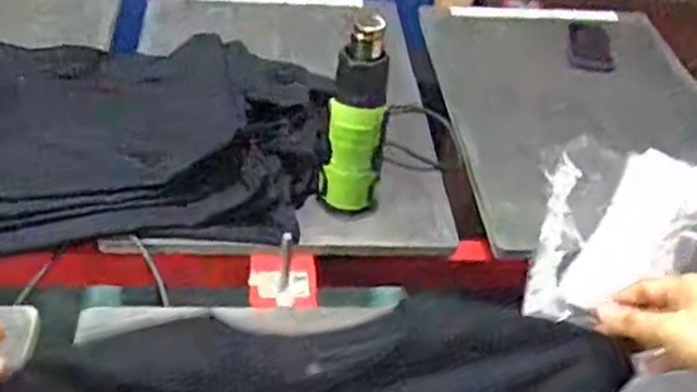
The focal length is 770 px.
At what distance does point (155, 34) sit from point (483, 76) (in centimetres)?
59.6

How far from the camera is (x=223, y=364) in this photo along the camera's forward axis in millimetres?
633

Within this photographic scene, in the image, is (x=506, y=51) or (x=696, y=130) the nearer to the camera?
(x=696, y=130)

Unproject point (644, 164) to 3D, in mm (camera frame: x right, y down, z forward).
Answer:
(428, -45, 1115)

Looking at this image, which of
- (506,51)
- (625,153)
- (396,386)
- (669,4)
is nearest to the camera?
(396,386)

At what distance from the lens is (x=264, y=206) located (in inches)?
39.67

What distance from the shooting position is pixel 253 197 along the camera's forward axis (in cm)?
101.6

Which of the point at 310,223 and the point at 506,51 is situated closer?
the point at 310,223

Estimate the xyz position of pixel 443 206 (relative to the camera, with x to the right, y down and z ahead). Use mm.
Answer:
(130, 14, 1061)

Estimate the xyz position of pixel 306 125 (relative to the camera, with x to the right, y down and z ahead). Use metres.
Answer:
(-0.055, -0.094, 1.026)

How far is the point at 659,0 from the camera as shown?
7.360ft

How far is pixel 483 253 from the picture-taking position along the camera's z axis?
3.462 feet

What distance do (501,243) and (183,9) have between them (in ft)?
2.37

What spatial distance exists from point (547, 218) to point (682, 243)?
6.44 inches

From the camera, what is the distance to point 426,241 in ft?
3.31

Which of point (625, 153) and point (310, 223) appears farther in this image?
point (625, 153)

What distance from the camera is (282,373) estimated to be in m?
0.63

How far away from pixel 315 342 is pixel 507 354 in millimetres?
160

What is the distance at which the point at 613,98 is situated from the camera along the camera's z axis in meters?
1.38

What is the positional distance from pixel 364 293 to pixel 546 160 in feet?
1.12

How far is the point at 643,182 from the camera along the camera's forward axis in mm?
1092

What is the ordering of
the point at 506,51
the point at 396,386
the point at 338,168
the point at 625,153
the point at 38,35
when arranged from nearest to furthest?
1. the point at 396,386
2. the point at 338,168
3. the point at 625,153
4. the point at 38,35
5. the point at 506,51

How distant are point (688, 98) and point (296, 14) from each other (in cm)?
70.3
